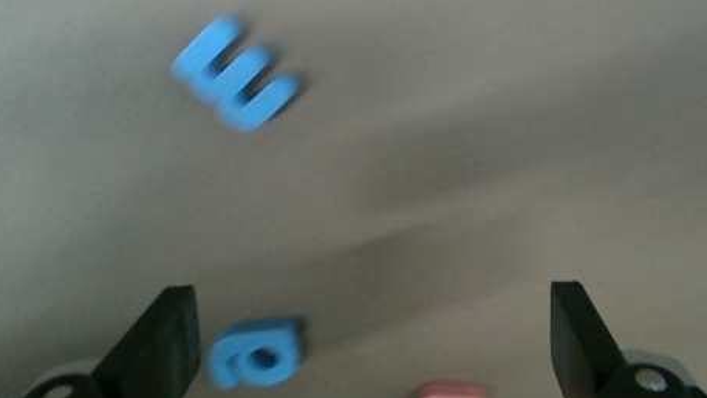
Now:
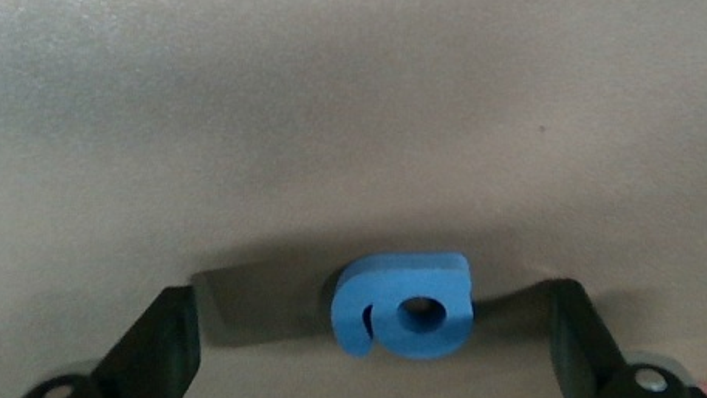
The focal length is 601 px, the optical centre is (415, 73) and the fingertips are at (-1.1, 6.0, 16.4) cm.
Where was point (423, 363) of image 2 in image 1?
[267, 388]
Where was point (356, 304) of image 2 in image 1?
[226, 353]
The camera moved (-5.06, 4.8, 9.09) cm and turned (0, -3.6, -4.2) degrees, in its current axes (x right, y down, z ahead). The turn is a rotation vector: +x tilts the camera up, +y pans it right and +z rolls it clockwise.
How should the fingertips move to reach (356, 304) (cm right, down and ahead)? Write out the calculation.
In image 1: (226, 353)
Lens distortion: small
With the camera's turn undone = (226, 353) rotated by (0, 3.6, 4.2) degrees = (247, 335)
Disparity in x = 247 − 356 = -109 px
Pixels from centre = 247 − 415 = -168 px
Depth = (focal length × move right − pixels from centre × move ahead) / disparity = (601 × (-5.06) − (-168) × 9.09) / (-109) = (-3041.06 − (-1527.12)) / (-109) = -1513.94 / (-109) = 13.9 cm
Right of the camera = (x − centre x) × depth / focal length = (356 − 415) × 13.9 / 601 = -1.4 cm
Down from the camera = (y − centre y) × depth / focal length = (304 − 73) × 13.9 / 601 = 5.3 cm
From the fingertips = (right, down, depth) − fingertips = (-1.4, 5.3, 13.9) − (-1.1, 6.0, 16.4) = (-0.3, -0.7, -2.5) cm
Between the fingers? yes
